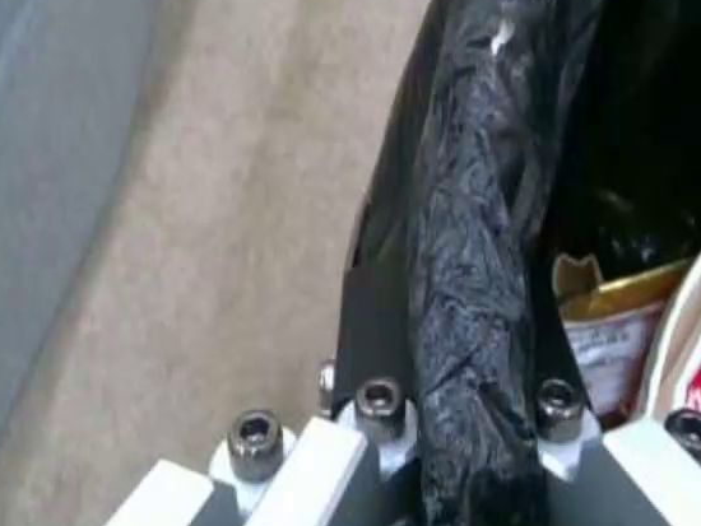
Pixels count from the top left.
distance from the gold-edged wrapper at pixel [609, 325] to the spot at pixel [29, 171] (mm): 434
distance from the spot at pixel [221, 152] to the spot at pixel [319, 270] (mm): 144
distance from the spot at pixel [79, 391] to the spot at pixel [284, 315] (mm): 173
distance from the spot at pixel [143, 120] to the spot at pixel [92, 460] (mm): 261
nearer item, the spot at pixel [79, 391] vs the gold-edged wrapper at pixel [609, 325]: gold-edged wrapper at pixel [609, 325]
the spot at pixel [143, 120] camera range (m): 0.633
